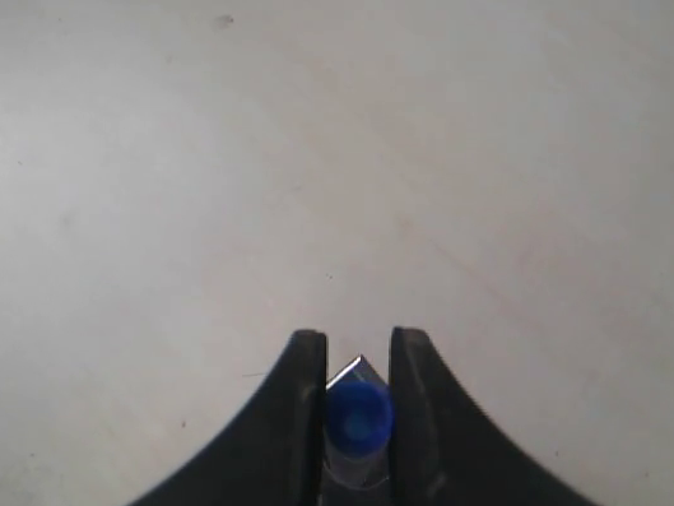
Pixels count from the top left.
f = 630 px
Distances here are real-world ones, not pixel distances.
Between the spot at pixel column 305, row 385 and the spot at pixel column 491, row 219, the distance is 20.2 centimeters.
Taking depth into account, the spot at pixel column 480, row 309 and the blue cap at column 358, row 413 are 17.3 centimeters apart.
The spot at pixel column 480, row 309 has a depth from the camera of 26.9 centimeters.
